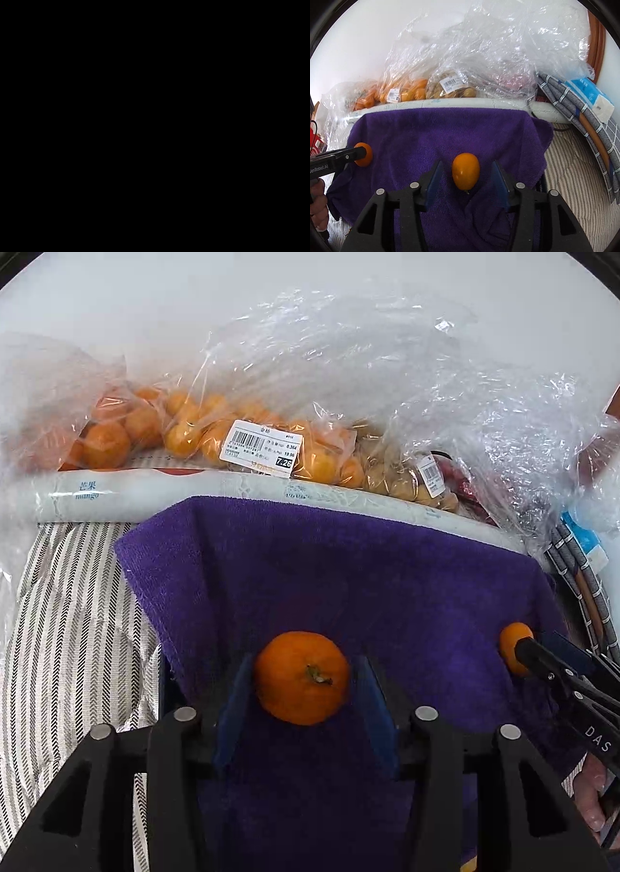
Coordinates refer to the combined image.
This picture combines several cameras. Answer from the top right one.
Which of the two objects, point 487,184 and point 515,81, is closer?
point 487,184

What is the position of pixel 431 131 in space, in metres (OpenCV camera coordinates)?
(-0.057, -0.001, 0.183)

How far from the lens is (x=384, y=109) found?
0.197m

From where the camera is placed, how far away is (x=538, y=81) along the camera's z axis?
18.4cm

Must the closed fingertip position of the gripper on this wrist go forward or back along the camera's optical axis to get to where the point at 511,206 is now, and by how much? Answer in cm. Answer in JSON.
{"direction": "back", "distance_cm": 6.9}

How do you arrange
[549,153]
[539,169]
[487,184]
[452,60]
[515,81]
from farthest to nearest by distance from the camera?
[452,60] > [515,81] > [549,153] > [487,184] > [539,169]

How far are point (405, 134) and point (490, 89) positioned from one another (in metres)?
0.165

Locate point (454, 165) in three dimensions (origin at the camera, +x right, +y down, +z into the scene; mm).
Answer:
(-14, 36, 126)

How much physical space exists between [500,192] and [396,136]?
18.6 cm

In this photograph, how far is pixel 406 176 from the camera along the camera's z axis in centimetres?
13.9

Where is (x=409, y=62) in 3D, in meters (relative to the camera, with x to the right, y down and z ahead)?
(-0.152, -0.181, 0.247)

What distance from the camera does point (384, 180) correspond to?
0.135 m

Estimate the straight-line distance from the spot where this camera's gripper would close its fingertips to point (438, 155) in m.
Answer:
0.047

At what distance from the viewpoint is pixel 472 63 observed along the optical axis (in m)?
0.205

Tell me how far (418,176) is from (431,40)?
0.952 feet

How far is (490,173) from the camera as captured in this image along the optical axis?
13.6 cm

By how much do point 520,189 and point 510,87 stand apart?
16.1cm

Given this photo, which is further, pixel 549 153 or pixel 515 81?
pixel 515 81

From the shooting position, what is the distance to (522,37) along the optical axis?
12.1cm

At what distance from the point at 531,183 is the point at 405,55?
368mm

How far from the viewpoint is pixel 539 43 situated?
0.107 metres

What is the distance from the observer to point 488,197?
0.382 feet

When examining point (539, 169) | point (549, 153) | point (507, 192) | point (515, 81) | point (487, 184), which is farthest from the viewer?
point (515, 81)

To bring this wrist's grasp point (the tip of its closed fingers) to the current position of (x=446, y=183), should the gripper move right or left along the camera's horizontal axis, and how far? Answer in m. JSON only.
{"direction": "left", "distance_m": 0.025}

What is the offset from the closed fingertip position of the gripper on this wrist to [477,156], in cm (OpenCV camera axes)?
(1.2, -0.5, 2.4)

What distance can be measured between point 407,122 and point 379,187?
119mm
